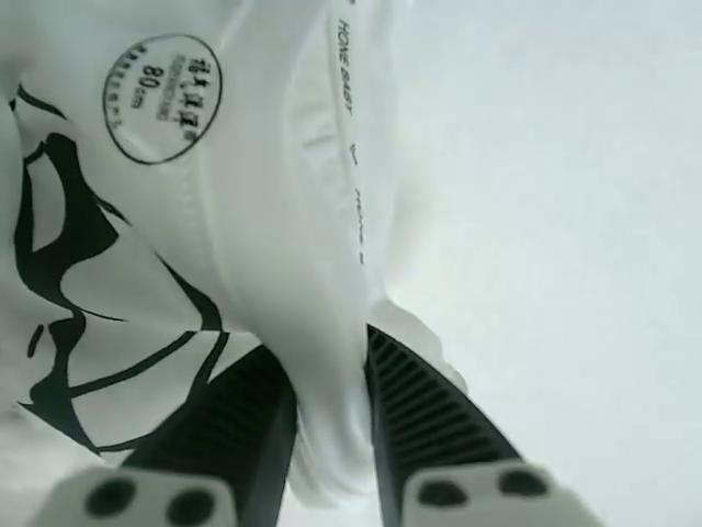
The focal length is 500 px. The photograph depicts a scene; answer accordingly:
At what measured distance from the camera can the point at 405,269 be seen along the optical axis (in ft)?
0.593

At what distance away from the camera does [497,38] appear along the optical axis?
152 millimetres

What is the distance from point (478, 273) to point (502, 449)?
0.102 metres

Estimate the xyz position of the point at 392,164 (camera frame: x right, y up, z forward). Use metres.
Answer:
(0.015, 0.030, 0.164)

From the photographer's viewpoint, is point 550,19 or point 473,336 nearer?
point 550,19

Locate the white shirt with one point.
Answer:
(219, 209)

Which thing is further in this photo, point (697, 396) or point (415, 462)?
point (697, 396)

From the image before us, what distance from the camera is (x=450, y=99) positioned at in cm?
15.8

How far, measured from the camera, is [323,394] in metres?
0.123

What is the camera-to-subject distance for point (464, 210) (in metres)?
0.172

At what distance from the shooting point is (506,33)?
0.151m

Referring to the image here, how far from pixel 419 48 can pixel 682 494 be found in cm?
22.5

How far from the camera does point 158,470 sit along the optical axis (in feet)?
0.266

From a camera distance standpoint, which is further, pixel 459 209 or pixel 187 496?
pixel 459 209

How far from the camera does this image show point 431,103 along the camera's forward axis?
0.520 feet

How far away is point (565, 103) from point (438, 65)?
4.3cm

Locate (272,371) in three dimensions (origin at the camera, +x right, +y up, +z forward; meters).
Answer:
(-0.016, -0.026, 0.112)

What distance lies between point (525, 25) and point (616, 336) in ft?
0.389
